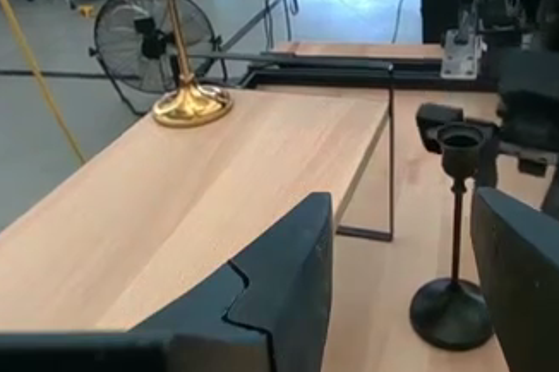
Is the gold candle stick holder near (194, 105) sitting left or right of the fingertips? Left
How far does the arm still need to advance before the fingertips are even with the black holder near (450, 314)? 25.2 cm
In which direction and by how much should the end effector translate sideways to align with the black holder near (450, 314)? Right: 6.9 cm
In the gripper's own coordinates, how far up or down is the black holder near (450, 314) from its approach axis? Down: 23.7 cm
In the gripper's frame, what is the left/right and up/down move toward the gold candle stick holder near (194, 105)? Left: 13.5 cm, down: 9.5 cm
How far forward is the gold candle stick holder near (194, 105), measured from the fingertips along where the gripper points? 33.4 cm
